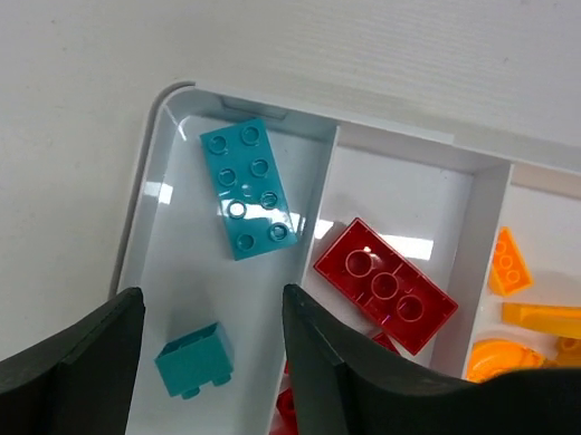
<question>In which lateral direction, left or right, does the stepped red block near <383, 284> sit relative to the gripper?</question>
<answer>Right, as far as I can tell.</answer>
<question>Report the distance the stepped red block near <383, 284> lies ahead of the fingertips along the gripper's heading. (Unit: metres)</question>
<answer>Around 0.036m forward.</answer>
